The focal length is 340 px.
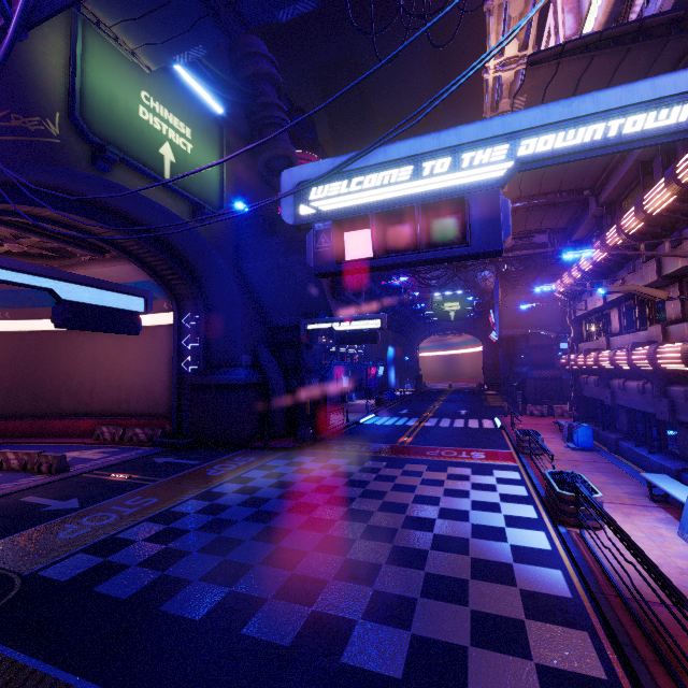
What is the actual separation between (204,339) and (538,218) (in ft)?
69.9

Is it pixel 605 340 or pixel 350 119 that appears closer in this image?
pixel 605 340

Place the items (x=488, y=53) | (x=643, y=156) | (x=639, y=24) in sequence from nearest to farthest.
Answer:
(x=488, y=53) → (x=639, y=24) → (x=643, y=156)

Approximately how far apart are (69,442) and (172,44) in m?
22.8

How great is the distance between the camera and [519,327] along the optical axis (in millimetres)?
35844

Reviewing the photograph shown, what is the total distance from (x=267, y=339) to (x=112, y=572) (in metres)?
16.8

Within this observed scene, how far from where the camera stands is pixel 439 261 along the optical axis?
4.46 meters

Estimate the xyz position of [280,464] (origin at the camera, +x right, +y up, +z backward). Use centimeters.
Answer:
(-300, -566, -1611)

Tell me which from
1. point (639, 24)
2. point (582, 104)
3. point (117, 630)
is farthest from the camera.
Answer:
point (639, 24)

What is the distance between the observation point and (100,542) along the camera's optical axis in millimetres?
9094

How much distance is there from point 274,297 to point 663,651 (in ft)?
67.7

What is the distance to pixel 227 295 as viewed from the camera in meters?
21.1

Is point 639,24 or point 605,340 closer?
point 639,24

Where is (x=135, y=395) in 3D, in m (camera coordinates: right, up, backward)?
(-14.48, -3.56, -23.95)

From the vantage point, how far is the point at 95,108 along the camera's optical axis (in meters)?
12.6

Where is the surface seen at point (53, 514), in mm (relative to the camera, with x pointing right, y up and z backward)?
(-9298, -5448, -11000)

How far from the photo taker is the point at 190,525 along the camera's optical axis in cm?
999

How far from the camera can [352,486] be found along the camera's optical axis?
510 inches

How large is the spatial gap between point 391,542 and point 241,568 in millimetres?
3662

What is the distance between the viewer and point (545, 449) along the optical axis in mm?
12016

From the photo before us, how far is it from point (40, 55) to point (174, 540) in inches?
635

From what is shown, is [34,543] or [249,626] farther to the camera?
[34,543]

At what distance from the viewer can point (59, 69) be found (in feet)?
39.7
